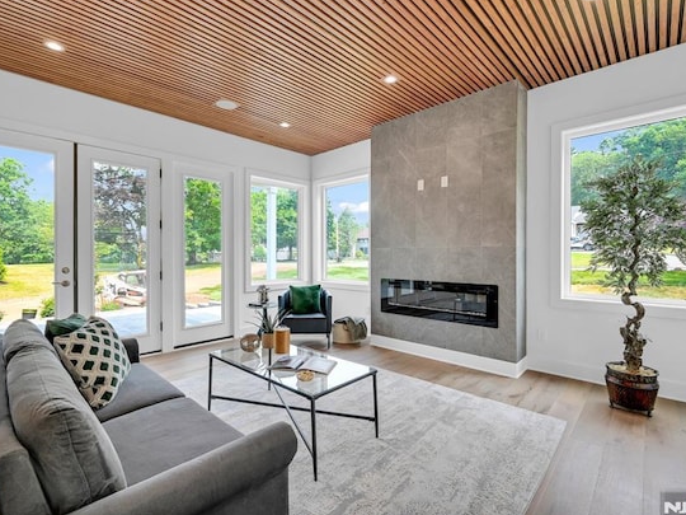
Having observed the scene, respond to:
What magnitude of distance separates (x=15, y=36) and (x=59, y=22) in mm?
500

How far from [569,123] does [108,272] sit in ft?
16.4

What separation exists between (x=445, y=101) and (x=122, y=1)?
310cm

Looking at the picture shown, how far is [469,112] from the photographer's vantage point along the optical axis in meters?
3.91

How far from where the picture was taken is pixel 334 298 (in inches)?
230

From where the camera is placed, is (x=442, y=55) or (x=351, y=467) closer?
(x=351, y=467)

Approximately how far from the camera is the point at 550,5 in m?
2.53

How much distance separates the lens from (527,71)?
11.2ft

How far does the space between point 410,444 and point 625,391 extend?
179 centimetres

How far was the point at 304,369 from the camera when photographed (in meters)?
2.42

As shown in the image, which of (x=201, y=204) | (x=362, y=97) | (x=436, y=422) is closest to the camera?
(x=436, y=422)

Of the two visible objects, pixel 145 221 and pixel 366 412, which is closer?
pixel 366 412

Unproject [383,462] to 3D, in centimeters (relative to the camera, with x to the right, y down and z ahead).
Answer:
(23, 119, 213)

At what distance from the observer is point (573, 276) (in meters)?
3.68

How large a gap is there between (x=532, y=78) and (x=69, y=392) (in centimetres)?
421

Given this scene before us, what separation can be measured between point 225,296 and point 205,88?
266 centimetres

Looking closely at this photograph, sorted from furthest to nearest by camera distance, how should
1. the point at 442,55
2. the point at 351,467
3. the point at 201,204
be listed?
the point at 201,204 > the point at 442,55 > the point at 351,467

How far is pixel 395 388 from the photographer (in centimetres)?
326

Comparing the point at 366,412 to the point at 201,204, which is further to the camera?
the point at 201,204

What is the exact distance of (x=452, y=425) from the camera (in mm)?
2592

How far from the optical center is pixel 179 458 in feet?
4.65

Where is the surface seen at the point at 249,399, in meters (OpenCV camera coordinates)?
(-0.77, 1.16, 2.96)

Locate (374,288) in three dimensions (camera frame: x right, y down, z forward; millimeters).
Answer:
(411, 409, 4906)
